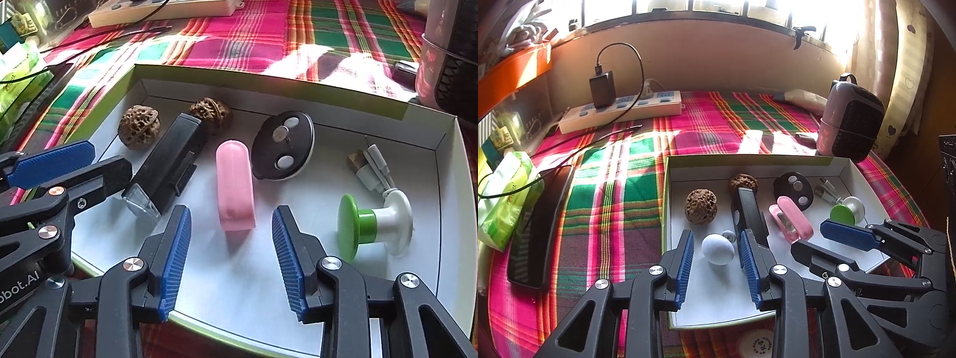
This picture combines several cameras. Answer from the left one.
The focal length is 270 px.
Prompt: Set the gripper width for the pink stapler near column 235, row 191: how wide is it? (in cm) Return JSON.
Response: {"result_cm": 1.7}

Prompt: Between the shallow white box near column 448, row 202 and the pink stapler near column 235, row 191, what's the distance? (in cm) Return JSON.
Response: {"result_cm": 12.7}

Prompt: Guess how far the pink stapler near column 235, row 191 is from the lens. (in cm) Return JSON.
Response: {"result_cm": 13.0}

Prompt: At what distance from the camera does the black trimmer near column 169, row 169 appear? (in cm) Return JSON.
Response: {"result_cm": 14.4}

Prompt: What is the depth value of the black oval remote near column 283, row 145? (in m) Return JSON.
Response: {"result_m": 0.149}

